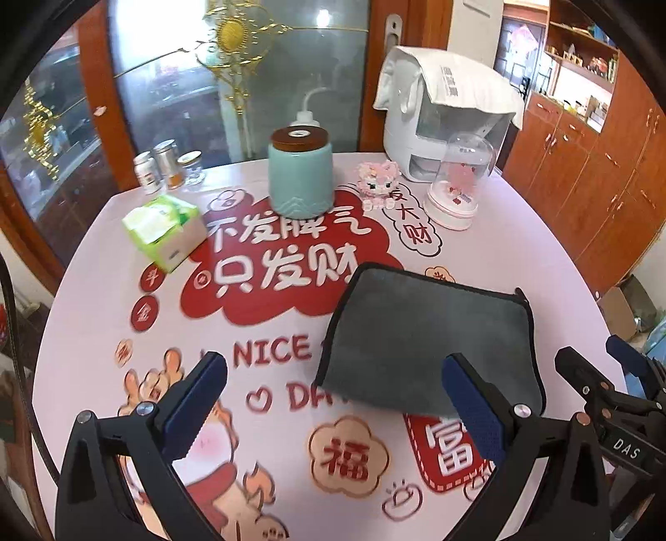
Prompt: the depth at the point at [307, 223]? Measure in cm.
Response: 41.8 cm or so.

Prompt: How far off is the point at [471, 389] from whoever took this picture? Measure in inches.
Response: The depth is 3.2 in.

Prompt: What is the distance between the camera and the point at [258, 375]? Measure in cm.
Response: Roughly 26.9 cm from the viewpoint.

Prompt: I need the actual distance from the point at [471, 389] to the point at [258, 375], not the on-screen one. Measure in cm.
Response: Roughly 24.0 cm.

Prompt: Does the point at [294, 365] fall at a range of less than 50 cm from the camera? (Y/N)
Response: Y.

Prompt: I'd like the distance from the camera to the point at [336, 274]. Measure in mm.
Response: Maybe 356 mm.

